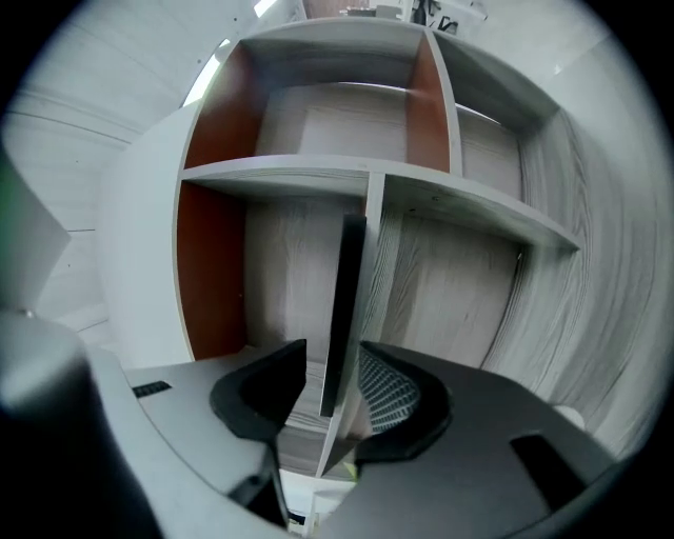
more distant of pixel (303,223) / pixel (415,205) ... Pixel (303,223)
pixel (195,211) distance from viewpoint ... 0.154 metres
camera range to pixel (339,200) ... 0.219 metres
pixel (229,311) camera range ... 0.245 metres
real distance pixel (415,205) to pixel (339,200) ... 0.103 metres
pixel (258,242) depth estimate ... 0.268 metres
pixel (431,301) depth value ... 0.251 metres
